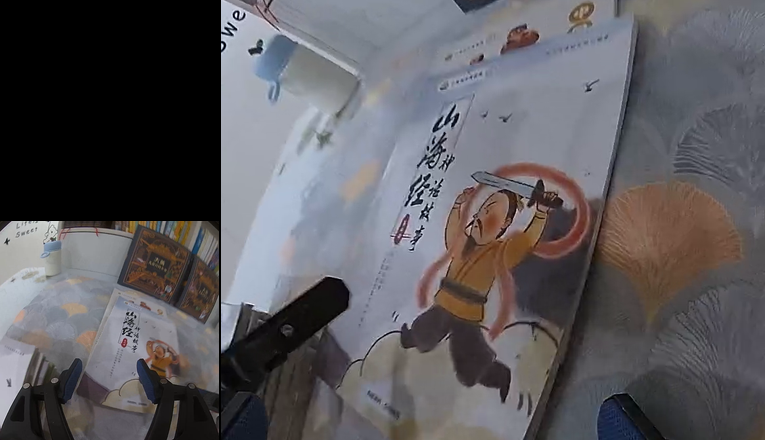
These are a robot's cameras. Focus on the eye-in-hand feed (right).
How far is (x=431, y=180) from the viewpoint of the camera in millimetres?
229

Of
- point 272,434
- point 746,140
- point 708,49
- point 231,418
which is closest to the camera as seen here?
point 231,418

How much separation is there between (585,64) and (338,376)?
0.713ft

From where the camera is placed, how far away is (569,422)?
0.397 feet

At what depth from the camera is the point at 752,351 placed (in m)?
0.093

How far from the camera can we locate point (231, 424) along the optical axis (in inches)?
2.89

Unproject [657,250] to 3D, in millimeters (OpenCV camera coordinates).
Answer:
(55, 9, 128)

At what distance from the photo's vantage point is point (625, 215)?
14.3 cm

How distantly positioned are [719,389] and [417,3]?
47.0cm

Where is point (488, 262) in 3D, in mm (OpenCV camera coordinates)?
(-1, 18, 169)

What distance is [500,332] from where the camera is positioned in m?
0.148

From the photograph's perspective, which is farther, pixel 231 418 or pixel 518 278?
pixel 518 278

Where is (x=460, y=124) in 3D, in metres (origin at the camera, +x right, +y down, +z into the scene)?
(-0.018, -0.057, 0.234)

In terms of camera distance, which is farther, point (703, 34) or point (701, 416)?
point (703, 34)

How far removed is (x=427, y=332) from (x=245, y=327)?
0.499ft

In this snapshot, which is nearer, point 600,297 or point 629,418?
point 629,418

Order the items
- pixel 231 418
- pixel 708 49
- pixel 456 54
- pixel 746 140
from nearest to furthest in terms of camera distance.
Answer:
pixel 231 418, pixel 746 140, pixel 708 49, pixel 456 54

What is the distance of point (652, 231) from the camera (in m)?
0.132

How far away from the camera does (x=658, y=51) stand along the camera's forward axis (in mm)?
166

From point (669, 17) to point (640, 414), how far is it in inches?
6.97

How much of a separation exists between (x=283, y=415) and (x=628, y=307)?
246mm

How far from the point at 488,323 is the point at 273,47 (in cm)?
46.8

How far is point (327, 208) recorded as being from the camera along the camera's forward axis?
14.08 inches
